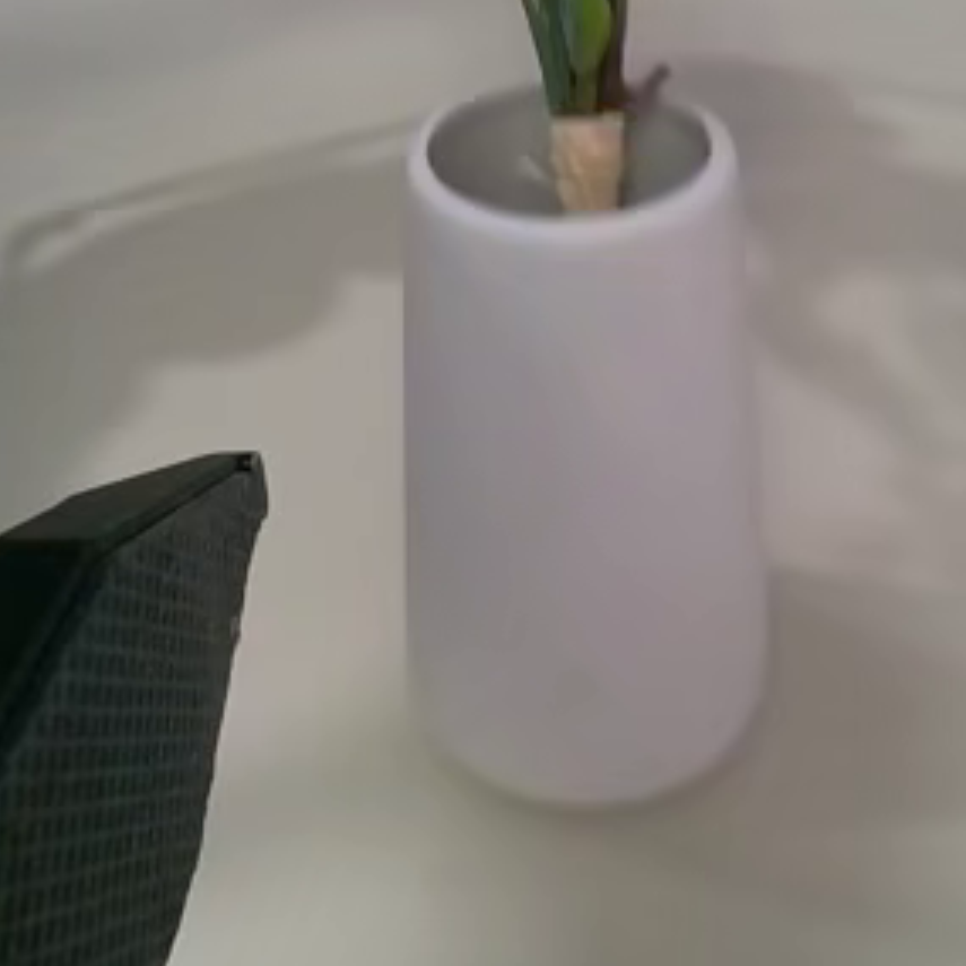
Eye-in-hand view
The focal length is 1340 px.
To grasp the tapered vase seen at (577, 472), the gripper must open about 66 mm.
